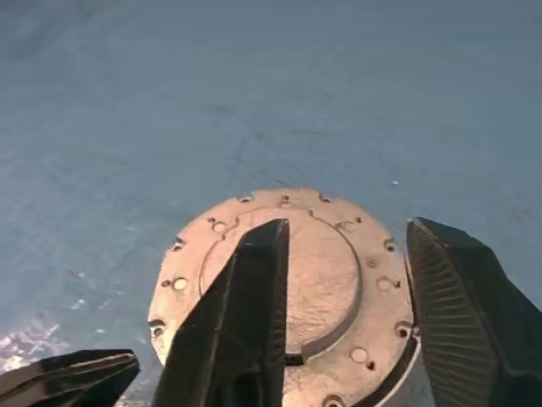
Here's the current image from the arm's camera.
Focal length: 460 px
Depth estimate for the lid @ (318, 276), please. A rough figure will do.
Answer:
approximately 170 mm
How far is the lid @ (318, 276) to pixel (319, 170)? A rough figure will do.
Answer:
approximately 118 mm
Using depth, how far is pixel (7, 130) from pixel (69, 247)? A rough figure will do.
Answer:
approximately 156 mm
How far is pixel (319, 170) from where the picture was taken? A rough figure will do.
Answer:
approximately 279 mm
